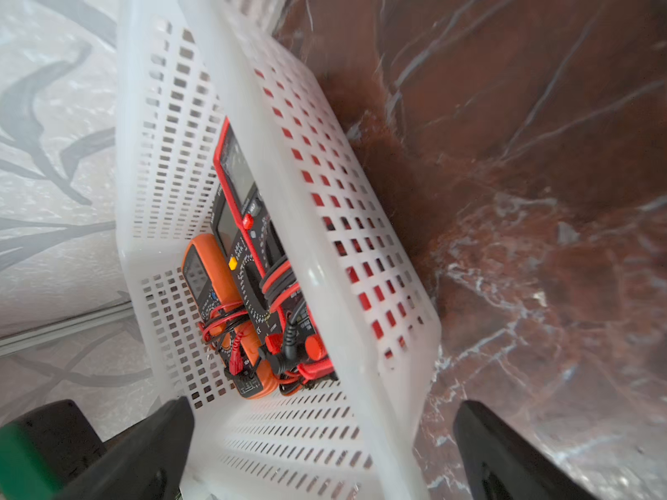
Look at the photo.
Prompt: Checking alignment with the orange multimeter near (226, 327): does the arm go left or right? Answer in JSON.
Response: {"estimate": "left"}

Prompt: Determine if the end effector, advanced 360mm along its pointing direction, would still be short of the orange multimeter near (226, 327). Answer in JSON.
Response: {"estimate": false}

